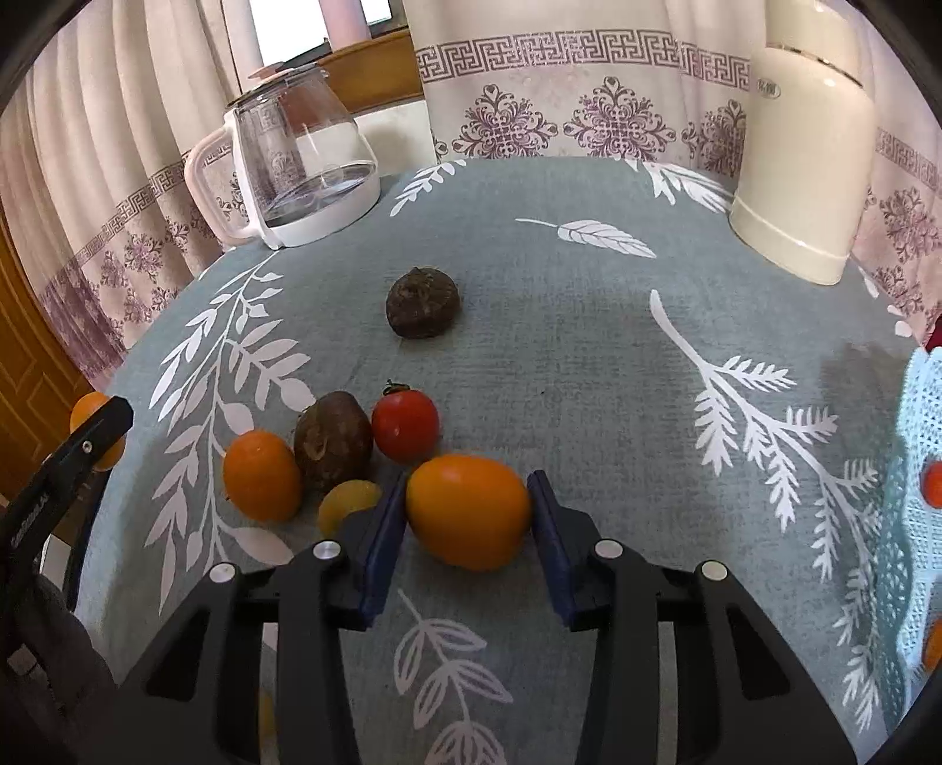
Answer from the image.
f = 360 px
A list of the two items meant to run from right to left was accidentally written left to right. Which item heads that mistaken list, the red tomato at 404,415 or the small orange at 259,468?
the small orange
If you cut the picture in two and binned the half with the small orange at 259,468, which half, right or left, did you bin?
left
